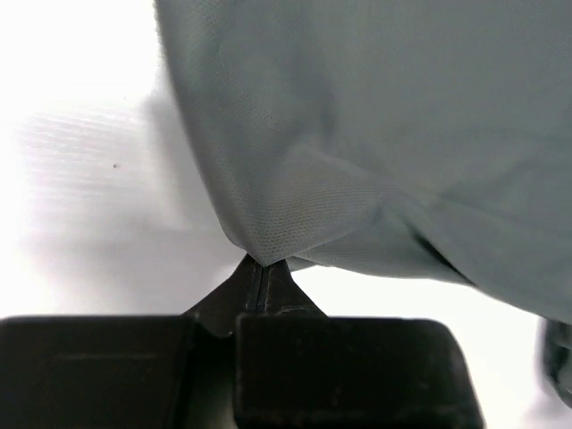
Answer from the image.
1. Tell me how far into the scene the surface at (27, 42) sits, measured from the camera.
Maybe 12.9 centimeters.
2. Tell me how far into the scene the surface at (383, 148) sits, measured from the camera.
Maybe 19.9 centimeters.
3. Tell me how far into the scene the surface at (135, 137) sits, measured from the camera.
Maybe 15.3 centimeters.
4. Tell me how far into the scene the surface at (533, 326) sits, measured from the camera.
Maybe 30.6 centimeters.
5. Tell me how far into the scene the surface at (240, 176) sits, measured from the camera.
Maybe 16.3 centimeters.
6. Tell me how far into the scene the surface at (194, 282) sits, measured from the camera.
Maybe 18.7 centimeters.
